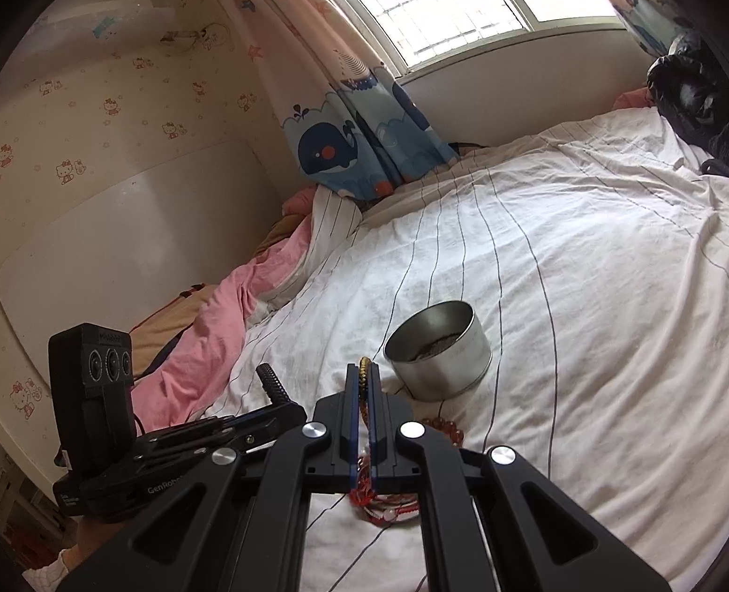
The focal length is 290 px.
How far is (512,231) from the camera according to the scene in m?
0.439

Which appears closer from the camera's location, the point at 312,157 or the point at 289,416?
the point at 289,416

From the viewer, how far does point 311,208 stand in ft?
3.118

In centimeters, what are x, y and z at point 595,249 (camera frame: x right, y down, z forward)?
(27.9, -5.9, 26.4)

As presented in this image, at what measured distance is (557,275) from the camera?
11.00 inches

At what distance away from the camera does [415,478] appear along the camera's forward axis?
6.5cm

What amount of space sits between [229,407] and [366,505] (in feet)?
1.072

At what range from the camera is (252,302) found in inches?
26.31

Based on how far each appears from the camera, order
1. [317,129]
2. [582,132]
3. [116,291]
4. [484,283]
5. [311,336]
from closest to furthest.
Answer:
[484,283] < [311,336] < [582,132] < [116,291] < [317,129]

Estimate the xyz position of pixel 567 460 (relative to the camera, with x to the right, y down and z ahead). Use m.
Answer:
(0.136, 0.108, 0.132)

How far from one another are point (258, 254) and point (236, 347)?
51.4 centimetres

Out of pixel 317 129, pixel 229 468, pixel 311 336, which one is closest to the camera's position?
pixel 229 468

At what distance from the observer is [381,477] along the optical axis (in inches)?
2.60

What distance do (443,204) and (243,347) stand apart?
0.617m

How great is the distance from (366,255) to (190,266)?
675 millimetres

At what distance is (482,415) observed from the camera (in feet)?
0.681

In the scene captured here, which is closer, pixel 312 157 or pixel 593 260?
pixel 593 260

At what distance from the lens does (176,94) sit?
0.916 m

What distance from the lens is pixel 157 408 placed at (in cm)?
36.1

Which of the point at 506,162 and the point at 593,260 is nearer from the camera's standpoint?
the point at 593,260

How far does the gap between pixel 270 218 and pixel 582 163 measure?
126.6 centimetres

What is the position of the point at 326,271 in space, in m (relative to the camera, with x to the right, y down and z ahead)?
(-0.101, -0.066, 0.770)

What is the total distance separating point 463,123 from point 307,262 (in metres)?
0.777
